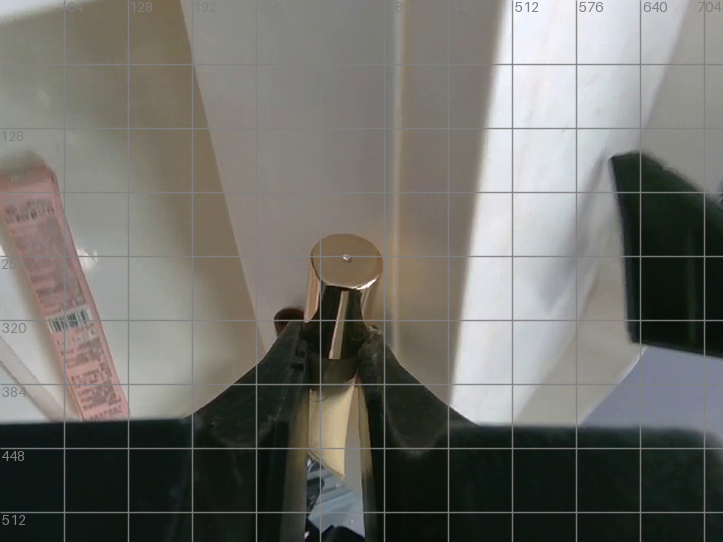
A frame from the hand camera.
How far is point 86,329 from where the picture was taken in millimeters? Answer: 206
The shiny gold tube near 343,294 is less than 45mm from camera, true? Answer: no
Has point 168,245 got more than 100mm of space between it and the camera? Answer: yes
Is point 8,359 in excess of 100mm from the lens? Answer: yes
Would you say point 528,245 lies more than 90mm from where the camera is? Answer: yes
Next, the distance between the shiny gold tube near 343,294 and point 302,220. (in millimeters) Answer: 42
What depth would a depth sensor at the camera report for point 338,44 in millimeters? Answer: 105
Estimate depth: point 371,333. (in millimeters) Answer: 130
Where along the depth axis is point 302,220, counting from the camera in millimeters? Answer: 145
